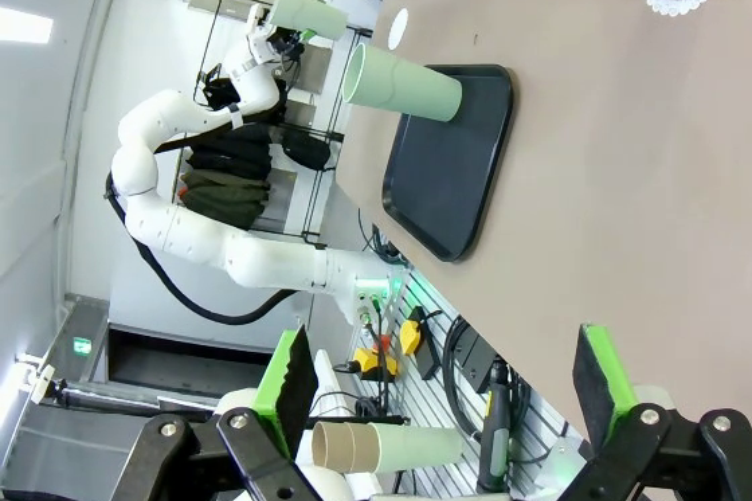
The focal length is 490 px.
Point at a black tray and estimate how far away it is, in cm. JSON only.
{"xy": [443, 163], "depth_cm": 71.2}
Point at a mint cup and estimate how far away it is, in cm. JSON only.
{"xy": [383, 79], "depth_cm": 63.0}
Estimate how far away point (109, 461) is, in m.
2.42
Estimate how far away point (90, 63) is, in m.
3.37
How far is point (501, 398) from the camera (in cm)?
65.4
